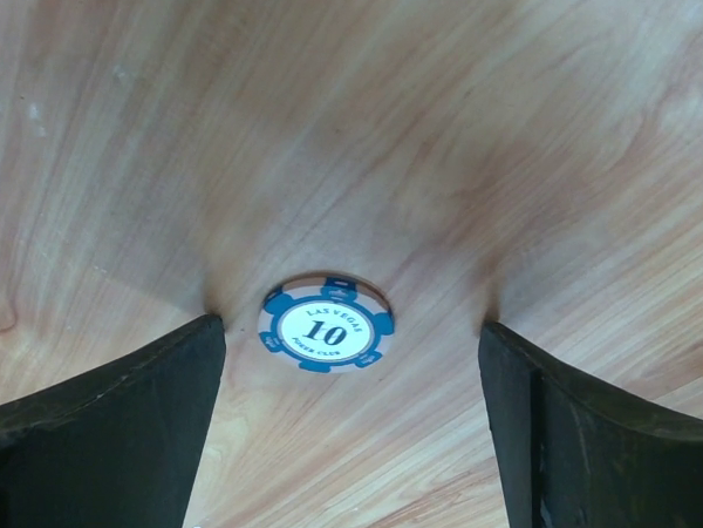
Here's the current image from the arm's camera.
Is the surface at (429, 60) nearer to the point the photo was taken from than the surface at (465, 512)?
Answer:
Yes
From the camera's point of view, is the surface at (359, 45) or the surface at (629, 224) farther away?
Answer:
The surface at (629, 224)
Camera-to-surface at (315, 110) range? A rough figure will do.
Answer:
0.10 meters
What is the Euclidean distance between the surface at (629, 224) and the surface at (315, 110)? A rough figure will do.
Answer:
0.08 meters
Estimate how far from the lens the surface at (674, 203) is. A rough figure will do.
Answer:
0.11 meters
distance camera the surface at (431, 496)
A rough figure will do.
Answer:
0.23 meters
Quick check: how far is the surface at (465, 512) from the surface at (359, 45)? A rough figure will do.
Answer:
0.22 meters
